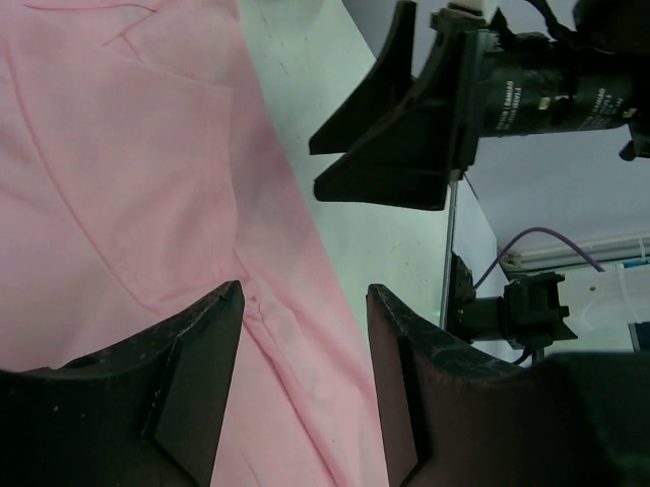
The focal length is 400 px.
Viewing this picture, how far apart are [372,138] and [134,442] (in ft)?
0.652

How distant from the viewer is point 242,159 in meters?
0.297

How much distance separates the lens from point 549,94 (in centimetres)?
23.2

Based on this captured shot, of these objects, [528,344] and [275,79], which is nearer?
[275,79]

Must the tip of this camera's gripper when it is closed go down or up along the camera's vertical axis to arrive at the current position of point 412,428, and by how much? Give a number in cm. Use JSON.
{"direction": "down", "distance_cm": 1.7}

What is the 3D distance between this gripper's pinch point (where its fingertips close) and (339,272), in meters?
0.224

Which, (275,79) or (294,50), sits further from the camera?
(294,50)

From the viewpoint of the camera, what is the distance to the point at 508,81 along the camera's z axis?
0.227m

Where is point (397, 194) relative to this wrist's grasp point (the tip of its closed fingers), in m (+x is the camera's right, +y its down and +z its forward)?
(0.055, -0.050, 0.097)

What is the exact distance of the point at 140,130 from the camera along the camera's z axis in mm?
234

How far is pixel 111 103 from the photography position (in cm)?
22.2

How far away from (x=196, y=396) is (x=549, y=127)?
257 millimetres

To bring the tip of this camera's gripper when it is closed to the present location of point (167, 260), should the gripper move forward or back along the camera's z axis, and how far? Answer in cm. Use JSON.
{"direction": "forward", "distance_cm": 8.0}

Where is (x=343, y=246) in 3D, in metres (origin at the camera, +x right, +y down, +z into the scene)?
(0.025, -0.001, 0.385)

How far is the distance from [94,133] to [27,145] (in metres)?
0.034

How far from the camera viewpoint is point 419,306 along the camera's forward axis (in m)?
0.498

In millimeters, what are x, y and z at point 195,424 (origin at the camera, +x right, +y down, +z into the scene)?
(-29, 42, 94)

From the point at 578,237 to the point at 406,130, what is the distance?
766 millimetres

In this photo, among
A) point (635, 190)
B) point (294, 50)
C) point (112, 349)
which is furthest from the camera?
point (635, 190)

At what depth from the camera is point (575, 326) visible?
1.541 feet

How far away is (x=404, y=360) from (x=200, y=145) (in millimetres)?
229

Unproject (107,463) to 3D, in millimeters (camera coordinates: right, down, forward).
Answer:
(-33, 34, 62)

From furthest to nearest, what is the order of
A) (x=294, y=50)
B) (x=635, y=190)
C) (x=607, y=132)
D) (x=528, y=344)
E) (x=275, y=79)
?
(x=635, y=190) > (x=607, y=132) > (x=528, y=344) > (x=294, y=50) > (x=275, y=79)

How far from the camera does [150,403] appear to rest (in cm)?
7.0

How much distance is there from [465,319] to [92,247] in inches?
19.49

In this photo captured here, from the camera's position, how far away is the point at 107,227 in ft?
0.677

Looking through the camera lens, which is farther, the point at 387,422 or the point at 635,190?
the point at 635,190
